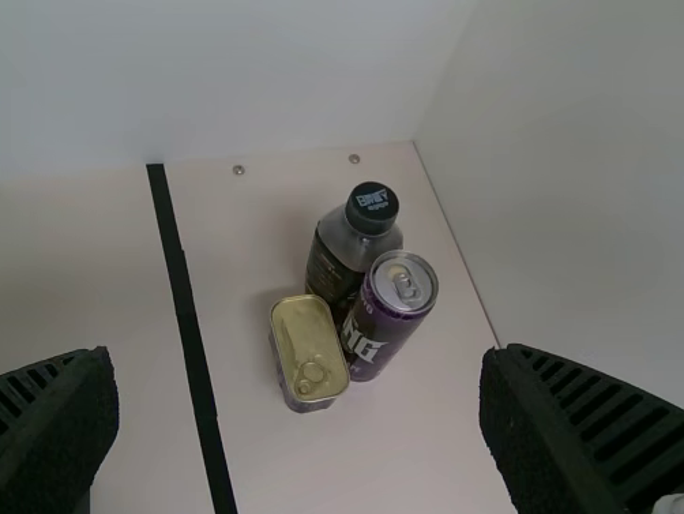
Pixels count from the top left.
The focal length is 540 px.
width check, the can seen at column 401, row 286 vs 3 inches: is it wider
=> No.
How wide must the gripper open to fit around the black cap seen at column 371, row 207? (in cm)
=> About 3.9 centimeters.
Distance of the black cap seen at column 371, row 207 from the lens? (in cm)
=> About 40.9 centimeters.
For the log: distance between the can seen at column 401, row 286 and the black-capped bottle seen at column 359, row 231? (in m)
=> About 0.058 meters.
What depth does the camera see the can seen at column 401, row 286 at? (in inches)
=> About 15.8 inches.
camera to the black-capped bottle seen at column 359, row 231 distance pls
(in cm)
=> About 42.0 centimeters.
